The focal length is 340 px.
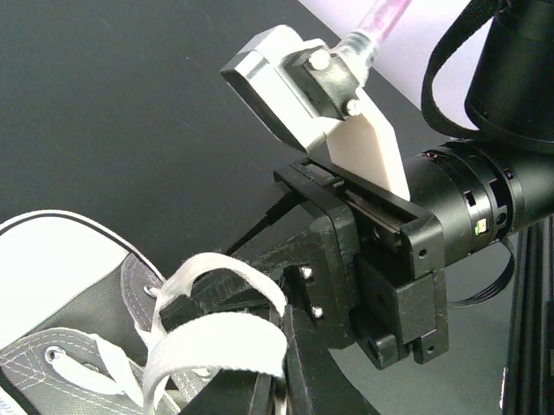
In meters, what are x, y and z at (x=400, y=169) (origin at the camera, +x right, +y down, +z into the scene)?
(0.048, -0.016, 0.132)

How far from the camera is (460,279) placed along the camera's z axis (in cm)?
37.3

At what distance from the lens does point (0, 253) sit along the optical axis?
15.8 centimetres

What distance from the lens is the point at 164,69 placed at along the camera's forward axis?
32.7 centimetres

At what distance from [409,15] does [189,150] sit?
0.449m

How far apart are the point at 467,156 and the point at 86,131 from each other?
25.6cm

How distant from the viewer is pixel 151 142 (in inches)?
10.95

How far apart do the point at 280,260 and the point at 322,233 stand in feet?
0.062

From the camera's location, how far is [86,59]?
0.291 m

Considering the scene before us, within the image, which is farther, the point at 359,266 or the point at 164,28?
the point at 164,28

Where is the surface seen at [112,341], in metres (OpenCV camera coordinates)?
(-0.076, 0.060, 0.155)

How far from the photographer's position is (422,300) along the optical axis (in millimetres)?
118

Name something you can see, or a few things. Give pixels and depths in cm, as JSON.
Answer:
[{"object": "shoe", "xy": [52, 259], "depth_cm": 16.5}]

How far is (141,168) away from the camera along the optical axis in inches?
10.30

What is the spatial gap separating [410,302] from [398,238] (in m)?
0.023

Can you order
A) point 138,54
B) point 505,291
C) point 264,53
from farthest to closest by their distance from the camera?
point 505,291 → point 138,54 → point 264,53

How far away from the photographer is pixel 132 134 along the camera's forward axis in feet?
0.897

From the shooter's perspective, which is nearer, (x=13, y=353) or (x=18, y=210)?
(x=13, y=353)
